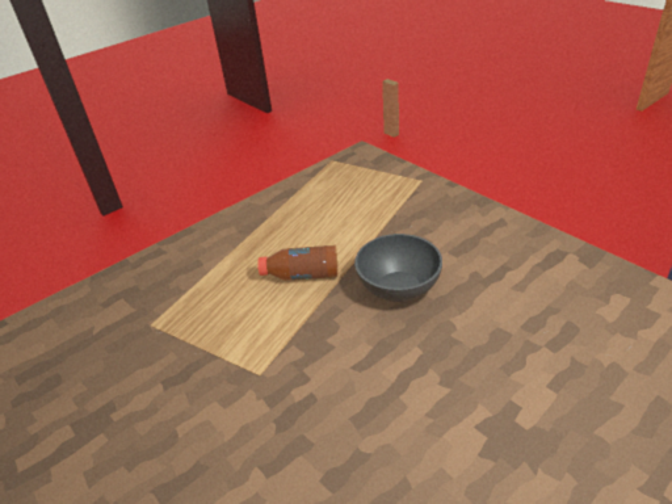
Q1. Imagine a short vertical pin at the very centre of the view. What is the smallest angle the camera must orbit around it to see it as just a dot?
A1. 51°.

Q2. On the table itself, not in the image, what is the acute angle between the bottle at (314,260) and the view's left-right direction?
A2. 0°.

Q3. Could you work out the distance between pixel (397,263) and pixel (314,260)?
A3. 13.5 cm.

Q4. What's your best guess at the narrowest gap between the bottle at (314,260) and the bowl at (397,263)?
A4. 3.3 cm.

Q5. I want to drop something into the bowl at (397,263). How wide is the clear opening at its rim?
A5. 12.4 cm.

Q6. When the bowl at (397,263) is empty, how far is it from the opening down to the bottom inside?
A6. 5.1 cm.

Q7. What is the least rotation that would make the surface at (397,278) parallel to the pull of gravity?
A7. 89°.

